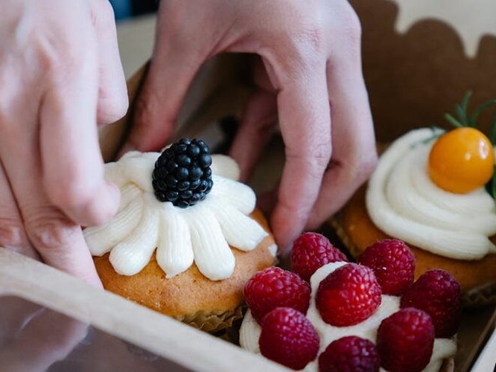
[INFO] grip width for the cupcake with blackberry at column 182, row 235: 6.5 cm
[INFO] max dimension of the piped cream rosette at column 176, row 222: 6.1 cm
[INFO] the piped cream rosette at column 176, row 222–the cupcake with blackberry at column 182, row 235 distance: 0.5 cm
